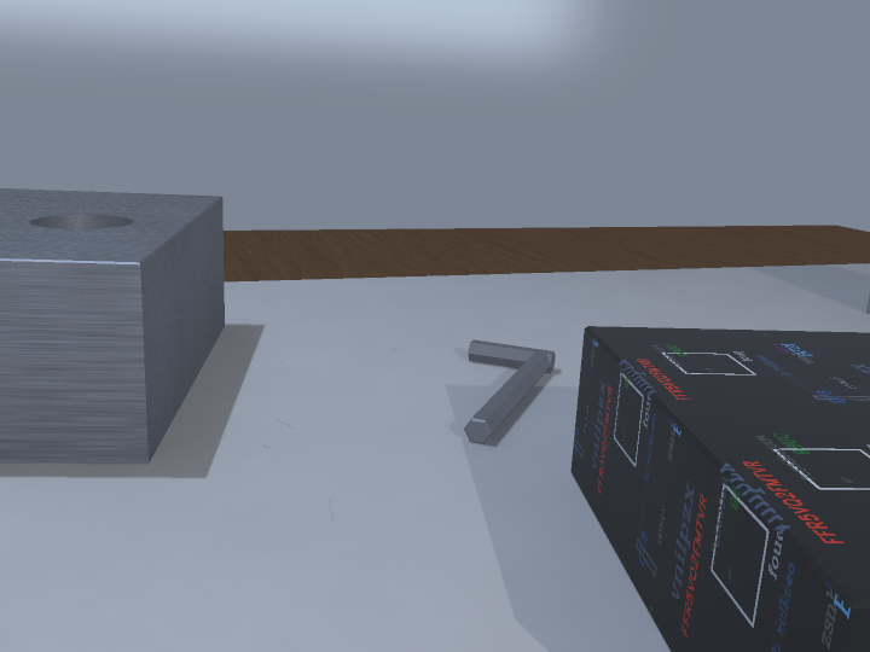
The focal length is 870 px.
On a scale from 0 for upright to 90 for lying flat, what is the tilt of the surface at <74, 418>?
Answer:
Around 0°
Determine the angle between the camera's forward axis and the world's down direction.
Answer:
Around 75°
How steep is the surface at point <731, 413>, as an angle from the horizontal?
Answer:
Around 0°
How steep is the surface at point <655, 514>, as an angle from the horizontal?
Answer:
Around 90°
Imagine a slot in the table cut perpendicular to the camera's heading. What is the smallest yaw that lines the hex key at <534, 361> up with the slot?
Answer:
Around 70°
